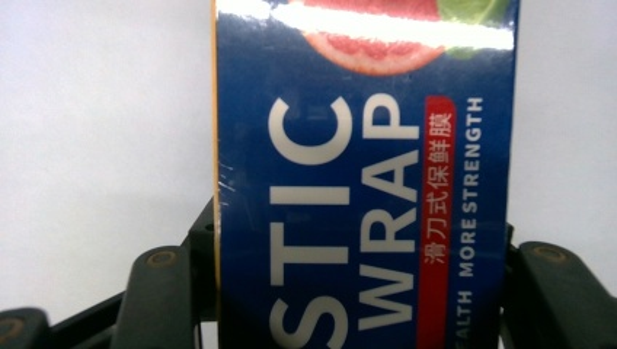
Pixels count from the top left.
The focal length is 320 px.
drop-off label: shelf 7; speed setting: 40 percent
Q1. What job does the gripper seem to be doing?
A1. Gripping or picking up a package

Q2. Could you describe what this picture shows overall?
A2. A dark blue package with large white lettering, a red strip with Chinese characters and a picture of cut citrus fruit is in the middle of the view. Black gripper parts are visible on both sides of it near the bottom. The background is a plain, pale surface.

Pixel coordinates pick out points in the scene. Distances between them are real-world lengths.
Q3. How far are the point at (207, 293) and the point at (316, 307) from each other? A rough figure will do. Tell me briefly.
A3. About 1 in, straight-line.

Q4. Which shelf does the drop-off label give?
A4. Shelf 7

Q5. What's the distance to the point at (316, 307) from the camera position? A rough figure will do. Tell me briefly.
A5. Looks like 3 in.

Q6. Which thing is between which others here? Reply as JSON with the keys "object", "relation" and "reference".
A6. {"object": "blue package", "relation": "between", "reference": "black gripper fingers"}

